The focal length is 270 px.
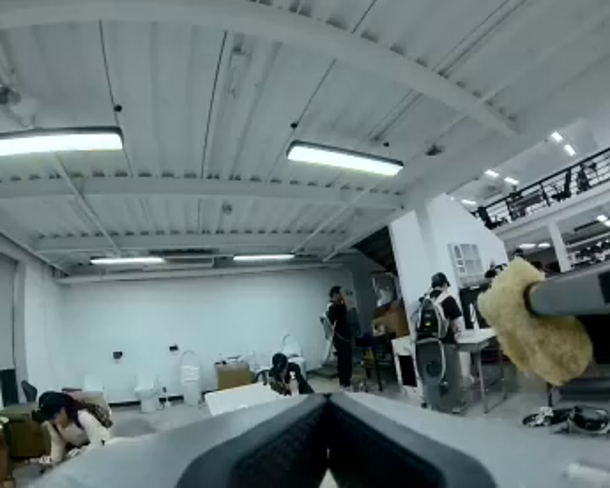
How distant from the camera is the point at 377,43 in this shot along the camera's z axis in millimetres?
1491

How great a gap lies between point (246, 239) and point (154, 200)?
5.832 ft

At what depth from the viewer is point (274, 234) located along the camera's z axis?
4735 mm

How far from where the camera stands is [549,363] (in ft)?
0.451

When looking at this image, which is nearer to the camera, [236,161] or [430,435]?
[430,435]

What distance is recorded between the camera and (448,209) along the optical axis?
3.835 m

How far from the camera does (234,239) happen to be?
443.3 cm

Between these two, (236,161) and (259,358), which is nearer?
(236,161)

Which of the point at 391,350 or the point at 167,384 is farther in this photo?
the point at 167,384

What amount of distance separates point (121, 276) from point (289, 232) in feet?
10.710

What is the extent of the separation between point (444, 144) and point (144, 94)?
2.870 metres

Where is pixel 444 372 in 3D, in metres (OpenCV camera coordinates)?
(1.384, 1.272, 2.283)

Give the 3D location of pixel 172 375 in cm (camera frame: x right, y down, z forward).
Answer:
(-250.7, 244.4, 439.7)

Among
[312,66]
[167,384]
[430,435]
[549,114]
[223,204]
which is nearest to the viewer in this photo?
[430,435]

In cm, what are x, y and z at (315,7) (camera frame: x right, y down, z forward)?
(4.6, -133.2, 122.7)

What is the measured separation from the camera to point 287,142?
2.437 meters

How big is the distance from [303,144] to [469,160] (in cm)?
211.0

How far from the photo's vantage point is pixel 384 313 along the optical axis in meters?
4.131

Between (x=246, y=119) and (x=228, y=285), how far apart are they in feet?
12.328

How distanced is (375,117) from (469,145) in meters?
1.366

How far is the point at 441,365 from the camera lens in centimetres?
230.2

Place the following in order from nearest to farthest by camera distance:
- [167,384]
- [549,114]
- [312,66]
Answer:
[312,66]
[549,114]
[167,384]

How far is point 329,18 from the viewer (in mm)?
1300
